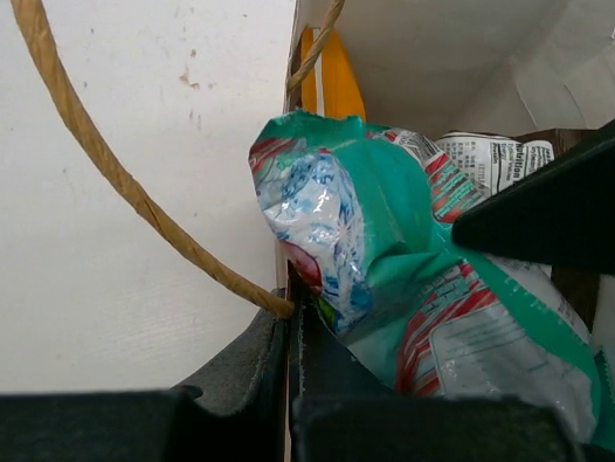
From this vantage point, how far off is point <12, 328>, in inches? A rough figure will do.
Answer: Around 14 in
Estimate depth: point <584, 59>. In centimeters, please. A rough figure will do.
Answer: Around 20 cm
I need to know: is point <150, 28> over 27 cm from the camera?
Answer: Yes
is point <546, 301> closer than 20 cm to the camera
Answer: Yes
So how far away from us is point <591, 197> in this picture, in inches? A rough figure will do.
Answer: Around 5 in
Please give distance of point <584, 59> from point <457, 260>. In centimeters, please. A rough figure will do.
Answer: Around 13 cm
